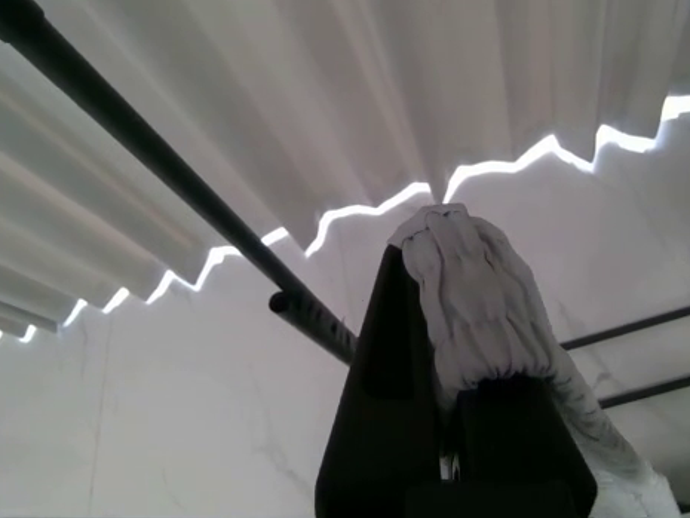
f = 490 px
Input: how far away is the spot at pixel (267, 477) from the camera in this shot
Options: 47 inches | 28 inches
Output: 47 inches
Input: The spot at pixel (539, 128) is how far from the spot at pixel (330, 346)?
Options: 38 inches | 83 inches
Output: 38 inches
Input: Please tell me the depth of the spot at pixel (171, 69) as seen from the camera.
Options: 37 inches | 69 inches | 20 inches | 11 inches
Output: 37 inches
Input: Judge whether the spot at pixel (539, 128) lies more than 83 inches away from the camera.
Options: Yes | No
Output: No
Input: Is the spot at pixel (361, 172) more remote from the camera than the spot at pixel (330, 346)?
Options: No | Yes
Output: Yes
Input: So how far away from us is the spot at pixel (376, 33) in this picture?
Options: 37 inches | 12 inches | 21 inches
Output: 37 inches
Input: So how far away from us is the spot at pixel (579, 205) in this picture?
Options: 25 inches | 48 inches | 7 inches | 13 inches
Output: 48 inches
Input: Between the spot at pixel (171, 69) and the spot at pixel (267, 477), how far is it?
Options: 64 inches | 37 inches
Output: 37 inches
